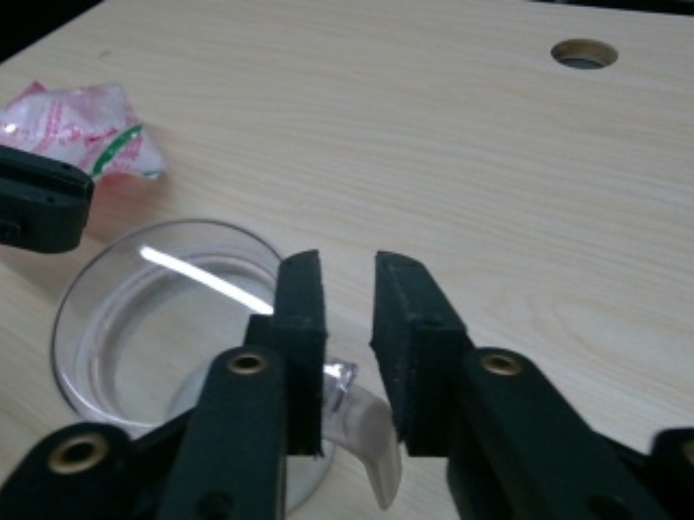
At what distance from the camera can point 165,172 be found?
0.35 meters

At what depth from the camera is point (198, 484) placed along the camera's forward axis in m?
0.05

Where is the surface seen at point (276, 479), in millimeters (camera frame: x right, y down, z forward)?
(-7, 23, 49)

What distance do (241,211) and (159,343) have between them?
106 mm

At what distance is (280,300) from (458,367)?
1.22 inches

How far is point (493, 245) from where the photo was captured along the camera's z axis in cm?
28.3

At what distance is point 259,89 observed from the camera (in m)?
0.41

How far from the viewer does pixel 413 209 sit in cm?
30.5

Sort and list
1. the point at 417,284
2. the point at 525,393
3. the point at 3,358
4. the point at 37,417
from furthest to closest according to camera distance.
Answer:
the point at 3,358
the point at 37,417
the point at 417,284
the point at 525,393

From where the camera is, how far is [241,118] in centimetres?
38.2

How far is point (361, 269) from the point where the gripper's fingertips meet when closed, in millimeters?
165

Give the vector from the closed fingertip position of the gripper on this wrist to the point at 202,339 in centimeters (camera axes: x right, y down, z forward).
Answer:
(-7.7, 3.6, 13.7)

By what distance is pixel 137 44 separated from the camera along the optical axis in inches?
18.98

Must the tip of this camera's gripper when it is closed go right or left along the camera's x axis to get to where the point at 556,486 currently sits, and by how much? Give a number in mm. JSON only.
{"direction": "right", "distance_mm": 22}

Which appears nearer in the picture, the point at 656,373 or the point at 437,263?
the point at 656,373

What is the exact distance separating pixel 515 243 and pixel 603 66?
0.22 metres

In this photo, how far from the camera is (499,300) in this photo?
260 millimetres

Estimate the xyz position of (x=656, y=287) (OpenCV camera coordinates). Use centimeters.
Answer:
(16.1, 1.4, 26.0)

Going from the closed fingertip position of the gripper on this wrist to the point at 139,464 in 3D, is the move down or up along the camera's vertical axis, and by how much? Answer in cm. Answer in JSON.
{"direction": "down", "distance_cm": 2.0}

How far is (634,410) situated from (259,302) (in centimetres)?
17.8

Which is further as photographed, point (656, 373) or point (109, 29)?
point (109, 29)

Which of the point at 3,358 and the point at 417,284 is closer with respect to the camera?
the point at 417,284

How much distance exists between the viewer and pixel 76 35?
507 mm

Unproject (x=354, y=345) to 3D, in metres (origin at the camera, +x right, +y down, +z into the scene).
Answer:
(0.003, 0.045, 0.247)

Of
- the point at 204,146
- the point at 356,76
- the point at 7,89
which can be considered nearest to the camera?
the point at 204,146

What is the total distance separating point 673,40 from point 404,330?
0.46 m

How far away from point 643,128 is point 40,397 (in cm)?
41.3
